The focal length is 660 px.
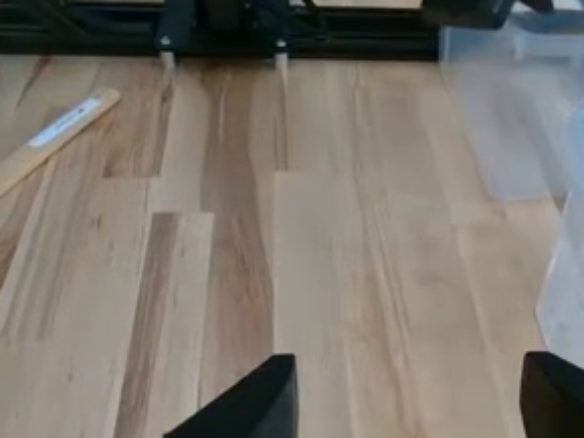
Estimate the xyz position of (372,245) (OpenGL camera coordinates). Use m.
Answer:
(0.060, -0.020, -0.479)

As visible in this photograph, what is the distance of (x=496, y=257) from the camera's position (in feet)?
1.54

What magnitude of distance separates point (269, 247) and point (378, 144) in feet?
0.51

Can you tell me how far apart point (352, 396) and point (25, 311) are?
0.21m

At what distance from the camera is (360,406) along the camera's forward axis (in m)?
0.38

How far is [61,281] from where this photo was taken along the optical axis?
0.45m

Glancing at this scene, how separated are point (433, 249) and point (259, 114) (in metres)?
0.21

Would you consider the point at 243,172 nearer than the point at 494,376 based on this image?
No

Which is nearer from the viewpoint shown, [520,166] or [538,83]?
[538,83]

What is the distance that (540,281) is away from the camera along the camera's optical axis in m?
0.46

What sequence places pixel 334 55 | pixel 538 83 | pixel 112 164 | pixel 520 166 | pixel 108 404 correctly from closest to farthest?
pixel 108 404, pixel 538 83, pixel 520 166, pixel 112 164, pixel 334 55

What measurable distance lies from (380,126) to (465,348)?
9.65 inches

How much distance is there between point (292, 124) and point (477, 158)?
165mm

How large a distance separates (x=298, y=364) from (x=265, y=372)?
313 mm

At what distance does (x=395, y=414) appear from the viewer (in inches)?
14.80

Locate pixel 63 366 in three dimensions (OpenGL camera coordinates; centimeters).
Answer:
(-13.6, -8.9, -40.2)

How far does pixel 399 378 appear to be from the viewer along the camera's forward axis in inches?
15.55

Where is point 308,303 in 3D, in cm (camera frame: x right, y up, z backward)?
(1.2, -5.7, -43.8)

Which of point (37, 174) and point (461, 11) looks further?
point (37, 174)

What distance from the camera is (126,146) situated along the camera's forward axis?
0.56 metres

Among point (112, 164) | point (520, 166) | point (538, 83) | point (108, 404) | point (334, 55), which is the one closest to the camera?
point (108, 404)

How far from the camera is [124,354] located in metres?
0.41

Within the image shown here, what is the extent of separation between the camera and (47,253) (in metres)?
0.47
